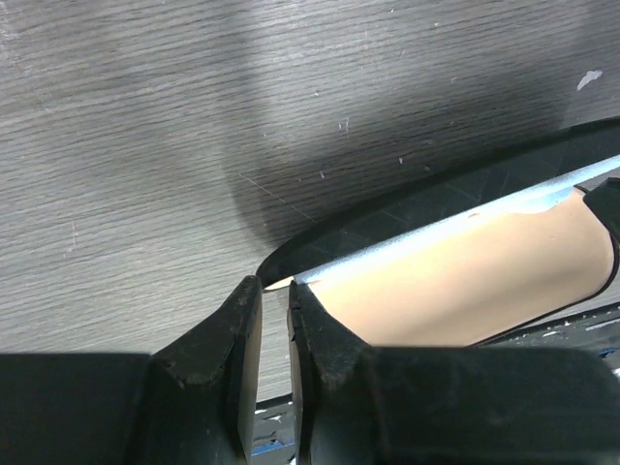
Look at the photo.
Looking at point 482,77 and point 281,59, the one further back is point 482,77.
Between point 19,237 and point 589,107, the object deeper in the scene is point 589,107.
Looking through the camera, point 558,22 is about 15.9 centimetres away.
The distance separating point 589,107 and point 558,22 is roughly 4.9 centimetres.
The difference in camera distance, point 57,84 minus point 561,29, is -3.8 centimetres.
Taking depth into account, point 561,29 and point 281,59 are 10.7 centimetres apart.
